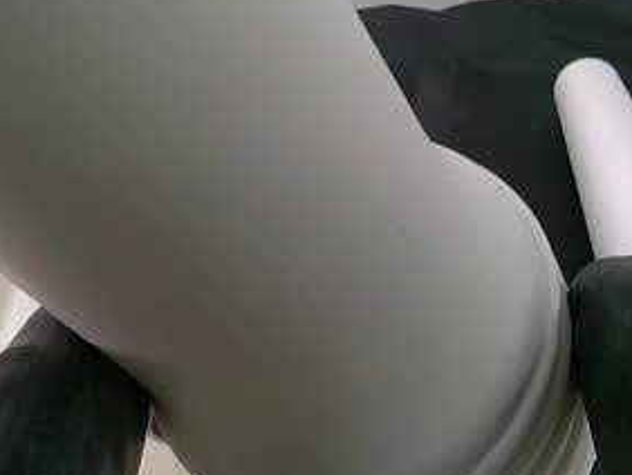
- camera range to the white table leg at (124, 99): 5.8 centimeters
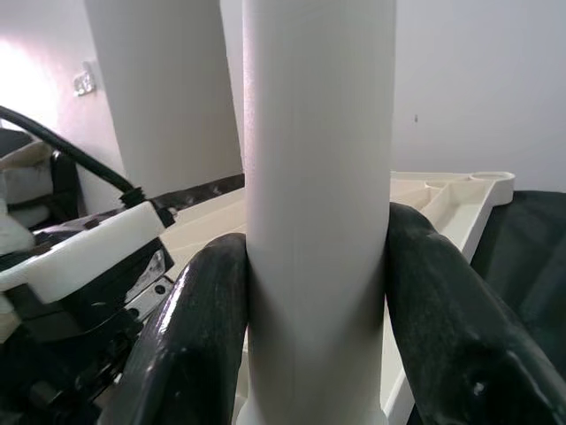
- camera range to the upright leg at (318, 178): 7.3 centimeters
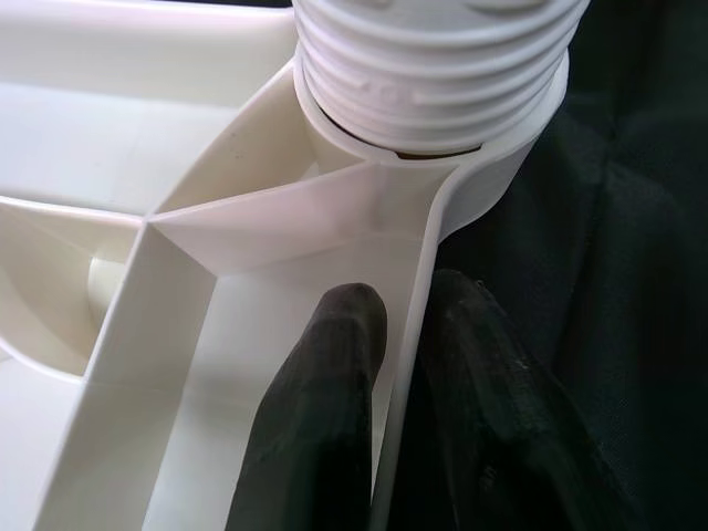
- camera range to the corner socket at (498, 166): 8.8 centimeters
